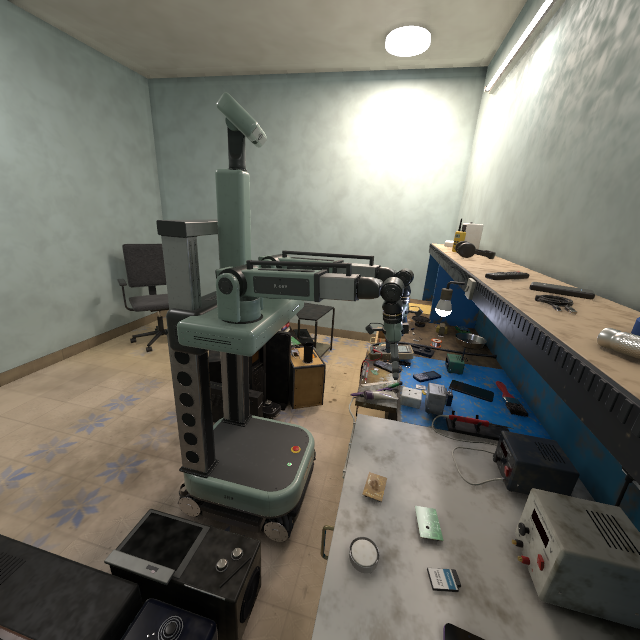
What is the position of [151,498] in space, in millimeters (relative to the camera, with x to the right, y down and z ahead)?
(-829, 878, 1495)

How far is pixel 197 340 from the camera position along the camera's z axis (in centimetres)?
100.4

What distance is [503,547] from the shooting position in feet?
2.00

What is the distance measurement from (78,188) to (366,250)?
269.9 cm

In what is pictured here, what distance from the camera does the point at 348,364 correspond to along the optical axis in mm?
2954

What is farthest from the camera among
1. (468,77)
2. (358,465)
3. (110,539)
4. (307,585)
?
(468,77)

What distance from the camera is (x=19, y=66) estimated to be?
7.082ft

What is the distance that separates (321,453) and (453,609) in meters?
1.39

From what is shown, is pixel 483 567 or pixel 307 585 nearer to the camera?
pixel 483 567

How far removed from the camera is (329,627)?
47.5cm

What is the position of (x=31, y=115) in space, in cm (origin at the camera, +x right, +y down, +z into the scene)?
(-214.8, -152.3, 226.4)

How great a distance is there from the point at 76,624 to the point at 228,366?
956 mm

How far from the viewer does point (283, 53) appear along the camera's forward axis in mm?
2523

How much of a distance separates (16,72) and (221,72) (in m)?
1.57

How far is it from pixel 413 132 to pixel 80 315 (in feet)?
11.54

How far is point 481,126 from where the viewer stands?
2.47m

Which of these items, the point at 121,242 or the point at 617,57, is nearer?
the point at 617,57

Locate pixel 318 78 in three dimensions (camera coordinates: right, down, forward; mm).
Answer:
(-14, -2255, 2839)

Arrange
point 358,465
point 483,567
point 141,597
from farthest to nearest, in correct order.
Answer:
point 141,597 → point 358,465 → point 483,567

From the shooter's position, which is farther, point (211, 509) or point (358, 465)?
point (211, 509)

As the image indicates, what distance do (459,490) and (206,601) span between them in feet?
2.84

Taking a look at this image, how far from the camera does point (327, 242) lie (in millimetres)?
3290

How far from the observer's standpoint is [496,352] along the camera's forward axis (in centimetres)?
145.6
